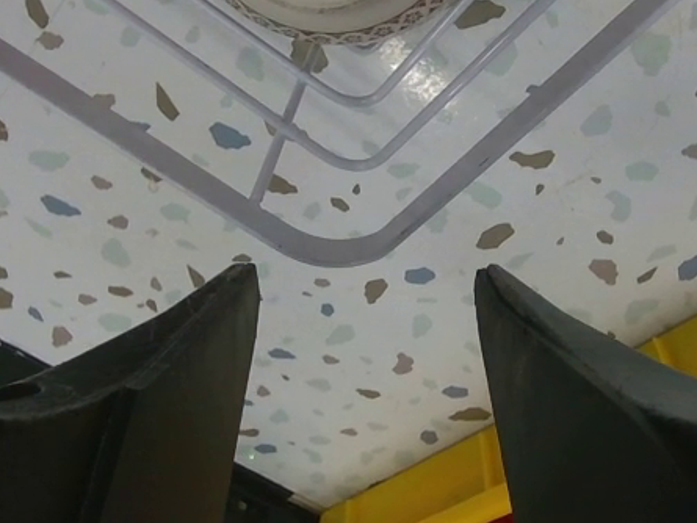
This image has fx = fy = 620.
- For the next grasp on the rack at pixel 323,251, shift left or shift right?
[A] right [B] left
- [B]
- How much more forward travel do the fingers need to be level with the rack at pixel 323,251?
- 14 millimeters
